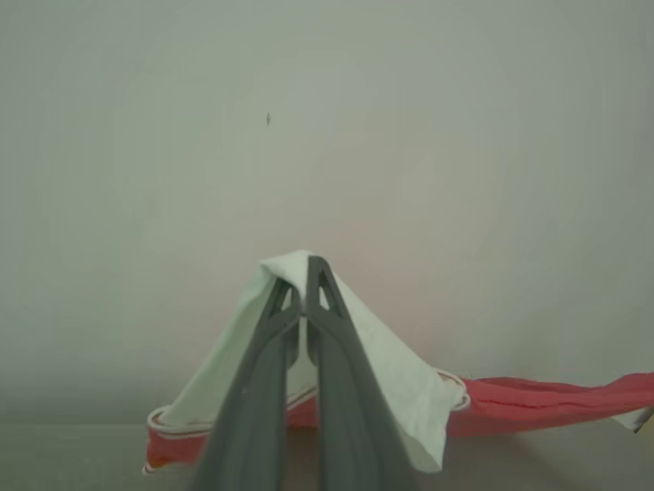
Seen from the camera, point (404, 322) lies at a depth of 459 mm.
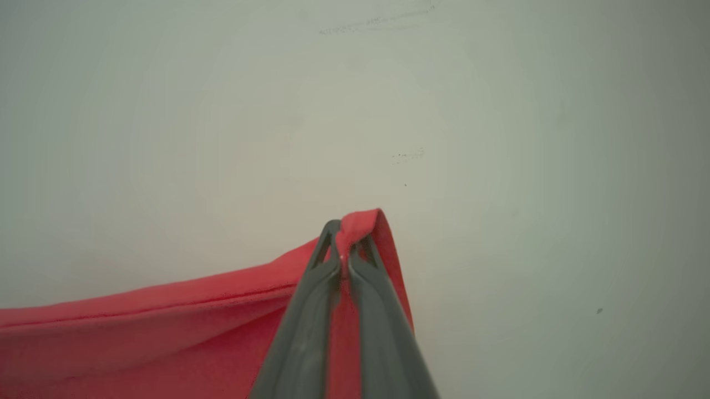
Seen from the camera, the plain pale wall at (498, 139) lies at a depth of 272 mm.
